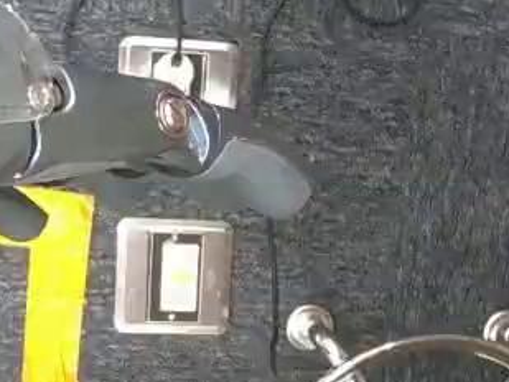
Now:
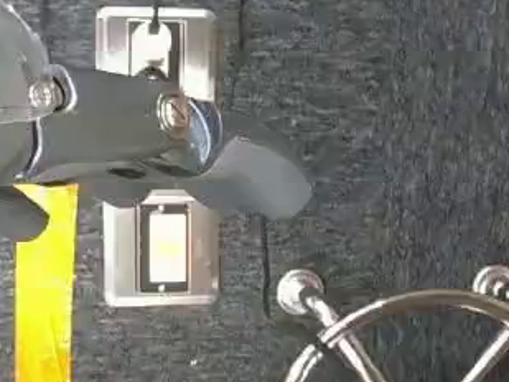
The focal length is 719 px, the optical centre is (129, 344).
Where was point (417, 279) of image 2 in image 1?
[428, 320]
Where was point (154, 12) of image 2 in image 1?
[177, 43]
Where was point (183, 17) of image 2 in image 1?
[206, 49]
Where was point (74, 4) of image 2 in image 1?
[99, 31]
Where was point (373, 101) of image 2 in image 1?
[391, 141]
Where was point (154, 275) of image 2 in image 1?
[164, 304]
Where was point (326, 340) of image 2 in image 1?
[333, 379]
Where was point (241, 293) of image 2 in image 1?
[250, 326]
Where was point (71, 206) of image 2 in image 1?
[85, 231]
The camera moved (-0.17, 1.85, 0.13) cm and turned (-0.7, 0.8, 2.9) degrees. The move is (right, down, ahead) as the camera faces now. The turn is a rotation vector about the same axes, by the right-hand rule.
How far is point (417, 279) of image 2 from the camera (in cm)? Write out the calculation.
Match in image 1: (428, 320)
Lens distortion: small
Corrected for the turn = (428, 320) rotated by (0.7, -0.8, -2.9) degrees = (415, 297)
Shift in y = 297 − 279 = 18 px
Pixels from centre = 297 − 344 = -47 px
Depth = (focal length × move down − pixels from centre × move ahead) ÷ shift = (719 × 1.85 − (-47) × 0.13) ÷ 18 = (1330.15 − (-6.11)) ÷ 18 = 1336.26 ÷ 18 = 74.2 cm
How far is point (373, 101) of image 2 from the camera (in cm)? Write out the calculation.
Match in image 1: (391, 141)
Lens distortion: small
Corrected for the turn = (391, 141) rotated by (0.7, -0.8, -2.9) degrees = (370, 120)
Shift in y = 120 − 101 = 19 px
Pixels from centre = 120 − 344 = -224 px
Depth = (focal length × move down − pixels from centre × move ahead) ÷ shift = (719 × 1.85 − (-224) × 0.13) ÷ 19 = (1330.15 − (-29.12)) ÷ 19 = 1359.27 ÷ 19 = 71.5 cm
